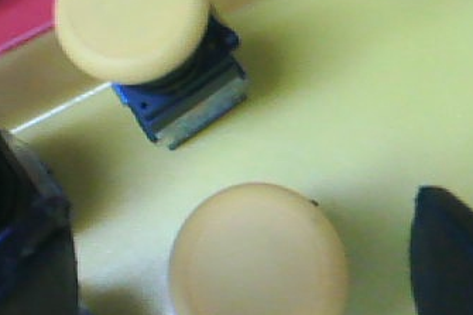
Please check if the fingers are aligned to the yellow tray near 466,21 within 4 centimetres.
no
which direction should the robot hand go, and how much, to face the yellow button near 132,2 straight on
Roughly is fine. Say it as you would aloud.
left: three centimetres / up: two centimetres
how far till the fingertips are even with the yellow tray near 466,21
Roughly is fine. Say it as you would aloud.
thirteen centimetres
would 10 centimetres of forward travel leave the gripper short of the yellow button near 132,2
no
